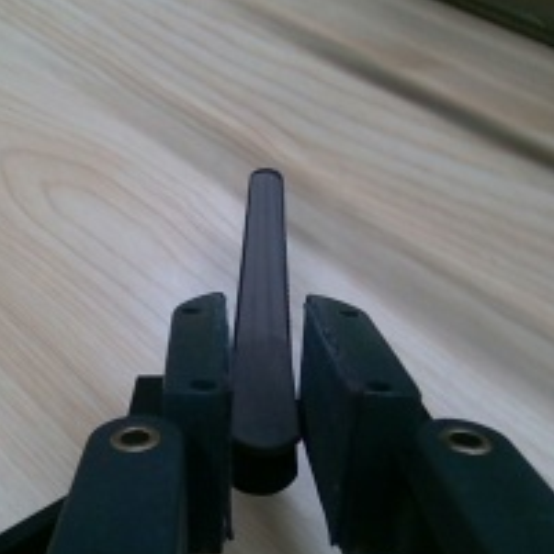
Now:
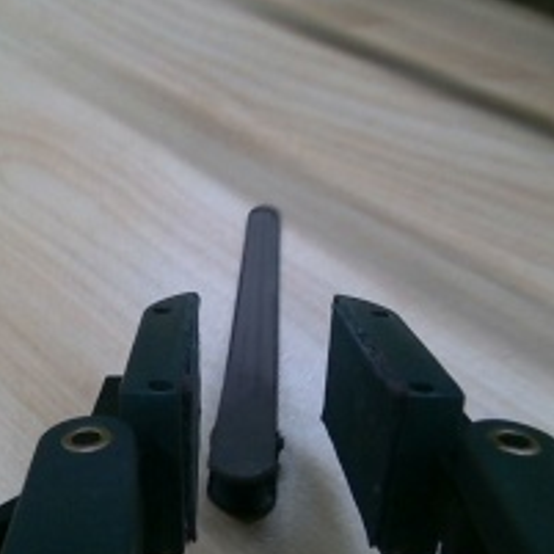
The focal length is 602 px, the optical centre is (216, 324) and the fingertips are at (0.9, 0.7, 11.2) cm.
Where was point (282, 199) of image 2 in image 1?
[337, 244]
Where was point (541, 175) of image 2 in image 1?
out of view
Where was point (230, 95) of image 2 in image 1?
[283, 132]
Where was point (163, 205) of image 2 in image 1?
[216, 242]
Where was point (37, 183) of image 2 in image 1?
[89, 212]
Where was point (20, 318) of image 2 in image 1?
[71, 351]
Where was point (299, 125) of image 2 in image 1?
[352, 167]
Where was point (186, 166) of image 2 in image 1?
[237, 202]
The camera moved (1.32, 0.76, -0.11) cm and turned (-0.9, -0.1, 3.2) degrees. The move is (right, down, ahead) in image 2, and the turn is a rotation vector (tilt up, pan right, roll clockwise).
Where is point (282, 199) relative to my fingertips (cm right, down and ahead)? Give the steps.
Same point in image 1: (337, 244)
Lens distortion: small
With the camera's turn undone = (337, 244) rotated by (0.9, 0.1, -3.2) degrees = (333, 228)
Shift in x = 333 - 282 = 51 px
Pixels from centre = 333 - 216 = 117 px
Depth = (focal length × move right - pixels from centre × move ahead) / shift = (602 × 1.32 - 117 × (-0.11)) / 51 = (794.64 - (-12.87)) / 51 = 807.51 / 51 = 15.8 cm
Right of the camera = (x - centre x) × depth / focal length = (282 - 216) × 15.8 / 602 = 1.7 cm
Down from the camera = (y - centre y) × depth / focal length = (199 - 324) × 15.8 / 602 = -3.3 cm
From the fingertips = (right, down, depth) - fingertips = (1.7, -3.3, 15.8) - (0.9, 0.7, 11.2) = (0.8, -4.0, 4.6) cm
Between the fingers? no
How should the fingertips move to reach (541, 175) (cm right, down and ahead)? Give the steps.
Same point in image 1: out of view, so can't triangulate
Depth ≈ 15.9 cm
Right of the camera = (x - centre x) × depth / focal length = (541 - 216) × 15.9 / 602 = 8.6 cm
Down from the camera = (y - centre y) × depth / focal length = (175 - 324) × 15.9 / 602 = -3.9 cm
From the fingertips = (right, down, depth) - fingertips = (8.6, -3.9, 15.9) - (0.9, 0.7, 11.2) = (7.7, -4.6, 4.7) cm
Between the fingers? no
